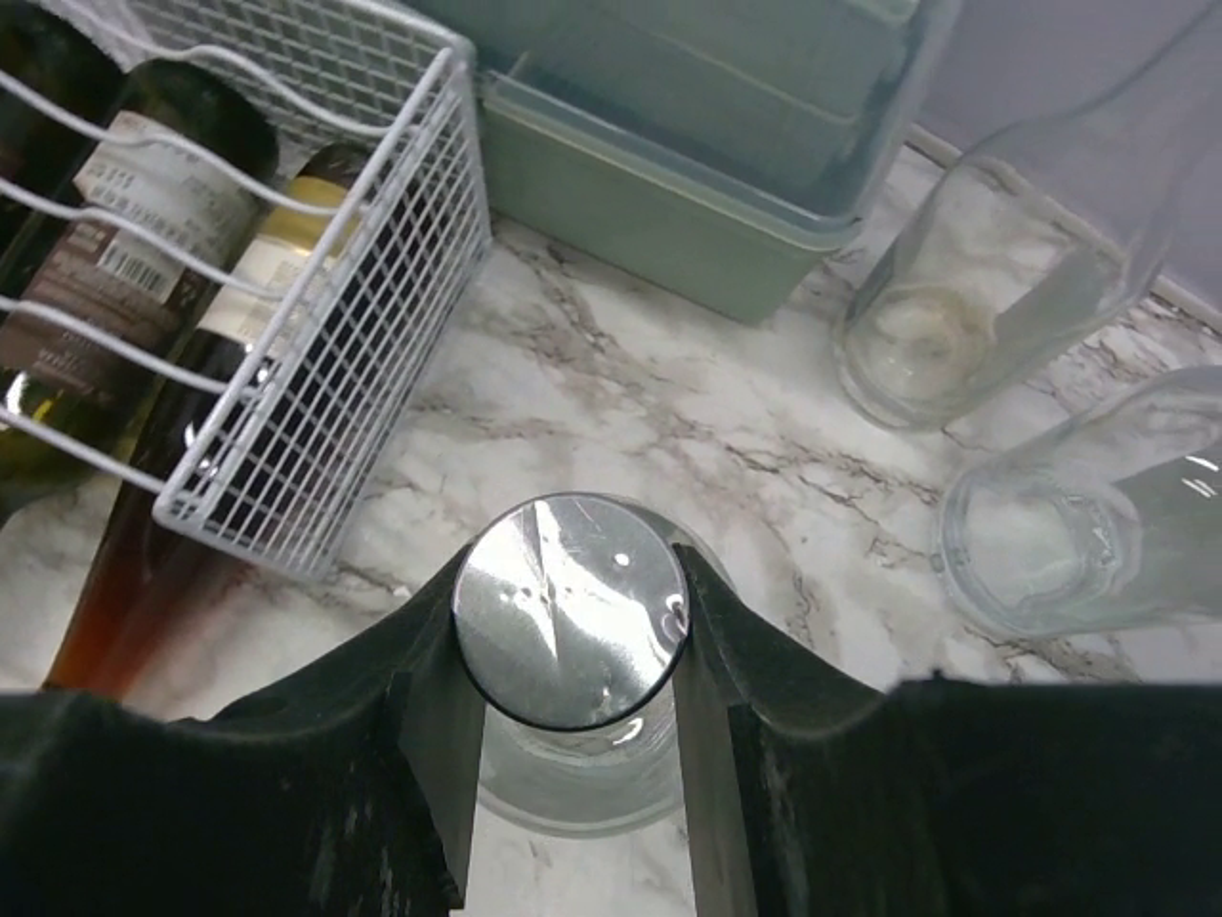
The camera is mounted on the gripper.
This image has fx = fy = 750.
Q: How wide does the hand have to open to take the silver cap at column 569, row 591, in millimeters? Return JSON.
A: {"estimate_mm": 33}
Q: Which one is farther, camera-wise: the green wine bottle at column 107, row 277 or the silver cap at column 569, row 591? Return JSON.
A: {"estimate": "green wine bottle"}
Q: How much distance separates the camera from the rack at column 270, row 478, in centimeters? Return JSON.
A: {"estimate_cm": 27.3}
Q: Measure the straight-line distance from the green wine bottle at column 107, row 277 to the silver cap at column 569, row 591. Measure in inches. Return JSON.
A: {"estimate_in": 12.3}
